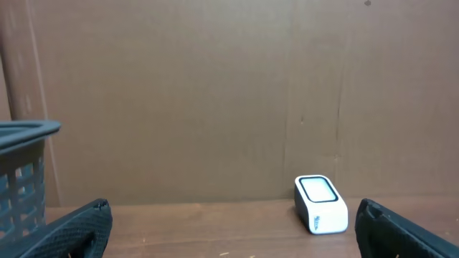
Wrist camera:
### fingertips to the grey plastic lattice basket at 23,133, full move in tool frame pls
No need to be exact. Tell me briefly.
Go 20 cm left, 3 cm down and 13 cm forward.

